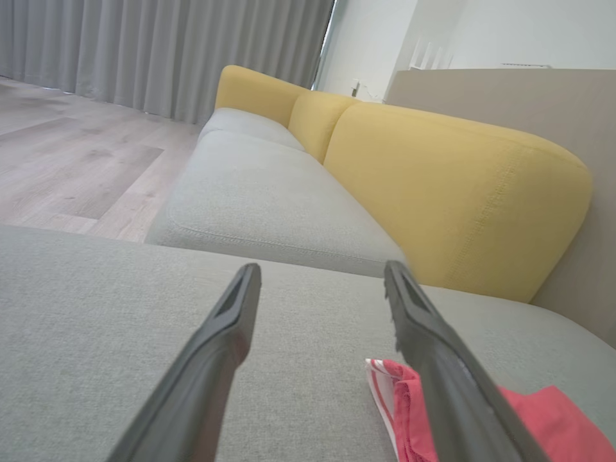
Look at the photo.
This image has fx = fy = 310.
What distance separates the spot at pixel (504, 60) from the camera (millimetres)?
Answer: 1390 mm
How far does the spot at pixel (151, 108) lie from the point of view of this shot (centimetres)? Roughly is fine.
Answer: 336 cm
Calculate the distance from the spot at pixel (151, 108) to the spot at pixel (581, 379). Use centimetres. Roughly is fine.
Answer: 388 cm
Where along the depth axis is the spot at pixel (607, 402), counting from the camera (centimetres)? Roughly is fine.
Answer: 35 cm
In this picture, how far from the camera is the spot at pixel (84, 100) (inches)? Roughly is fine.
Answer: 118 in
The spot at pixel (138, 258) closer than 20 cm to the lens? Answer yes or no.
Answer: no
